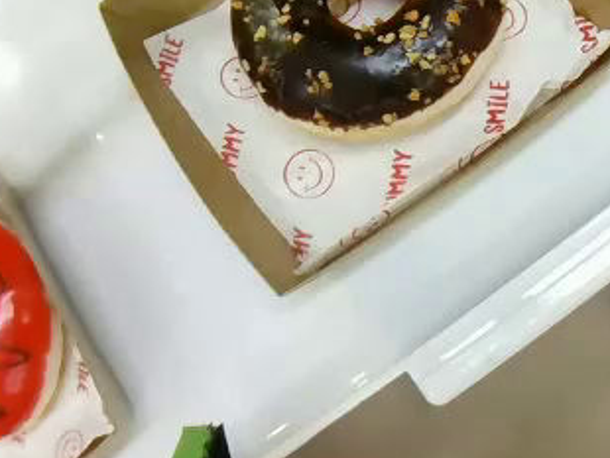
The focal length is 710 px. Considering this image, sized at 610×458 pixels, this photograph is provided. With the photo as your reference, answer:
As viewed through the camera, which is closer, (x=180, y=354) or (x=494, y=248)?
(x=494, y=248)

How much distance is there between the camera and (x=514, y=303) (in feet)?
0.707

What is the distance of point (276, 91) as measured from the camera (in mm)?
229

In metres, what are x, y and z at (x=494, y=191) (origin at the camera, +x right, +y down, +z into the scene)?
(0.064, -0.013, 0.235)

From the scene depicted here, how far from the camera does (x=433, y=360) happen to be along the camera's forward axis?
22.0 centimetres

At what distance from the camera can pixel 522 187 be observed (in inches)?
9.15

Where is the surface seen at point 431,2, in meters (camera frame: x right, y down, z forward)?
(0.039, -0.071, 0.213)

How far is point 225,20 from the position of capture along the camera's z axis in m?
0.262

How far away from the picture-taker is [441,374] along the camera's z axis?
0.219 metres

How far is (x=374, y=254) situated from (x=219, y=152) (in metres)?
0.068

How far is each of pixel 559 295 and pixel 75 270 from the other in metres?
0.184

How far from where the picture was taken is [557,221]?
0.227 meters

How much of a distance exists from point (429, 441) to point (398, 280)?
0.058 metres

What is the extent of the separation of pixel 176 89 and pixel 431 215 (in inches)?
4.17

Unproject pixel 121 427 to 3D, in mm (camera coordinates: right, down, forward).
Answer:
(-69, 74, 254)

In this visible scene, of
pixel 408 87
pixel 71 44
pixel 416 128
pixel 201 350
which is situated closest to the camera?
pixel 408 87

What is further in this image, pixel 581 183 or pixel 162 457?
pixel 162 457

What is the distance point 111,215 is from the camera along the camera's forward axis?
0.275 m

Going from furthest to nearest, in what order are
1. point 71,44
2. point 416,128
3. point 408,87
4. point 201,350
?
point 71,44
point 201,350
point 416,128
point 408,87

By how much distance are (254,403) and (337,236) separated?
67 millimetres

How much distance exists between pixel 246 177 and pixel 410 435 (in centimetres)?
10.8

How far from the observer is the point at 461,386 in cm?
21.7
